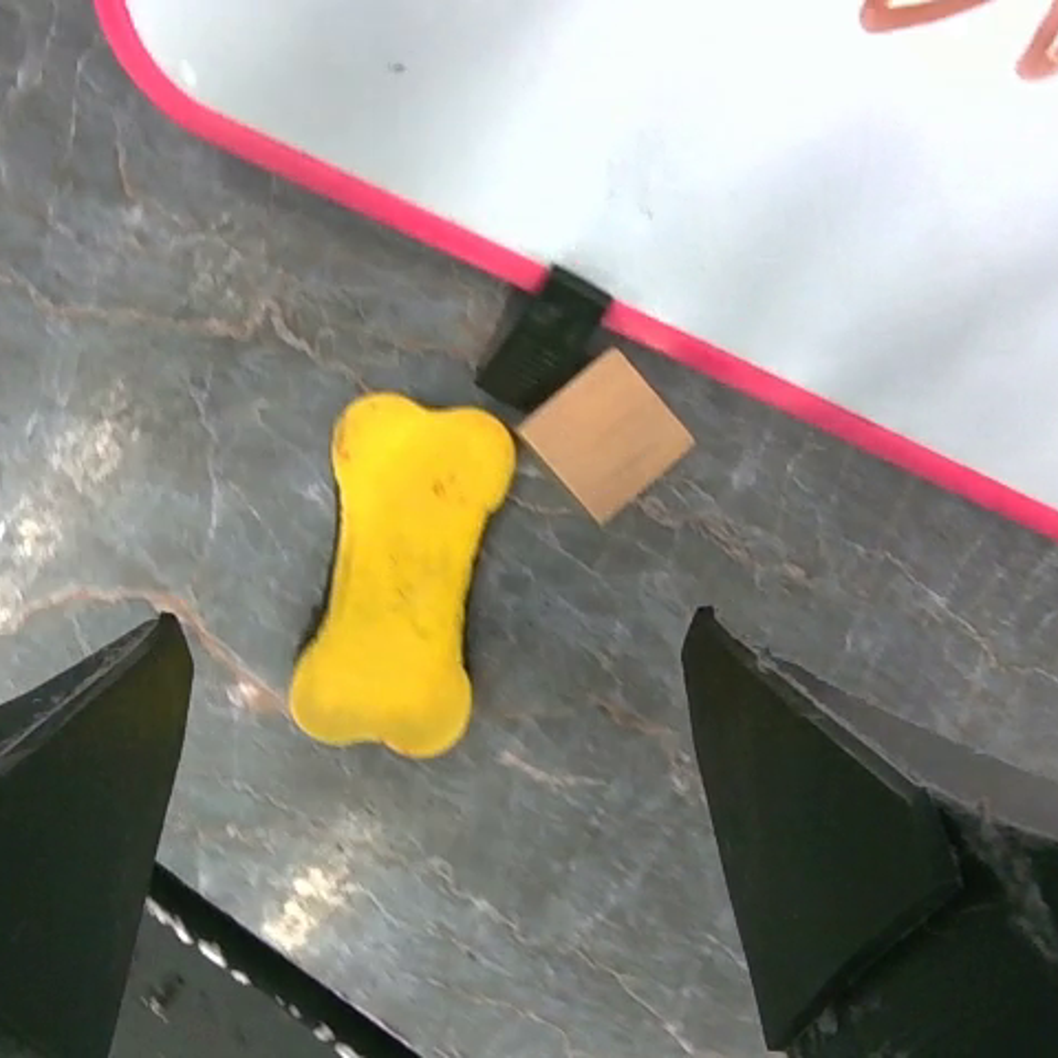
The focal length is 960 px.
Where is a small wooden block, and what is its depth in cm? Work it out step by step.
Pixel: (605, 430)
Endpoints: (557, 477), (655, 394)
Apparent size = √((655 - 557)² + (477 - 394)²) = 128 px
Physical size ≈ 2.4 cm
Distance from the camera = focal length × physical size / apparent size = 960 × 2.4 / 128 = 18.0 cm
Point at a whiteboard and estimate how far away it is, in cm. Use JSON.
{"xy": [992, 221], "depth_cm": 15.3}
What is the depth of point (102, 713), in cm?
10.8
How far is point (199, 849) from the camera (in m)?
0.214
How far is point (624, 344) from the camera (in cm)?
20.6
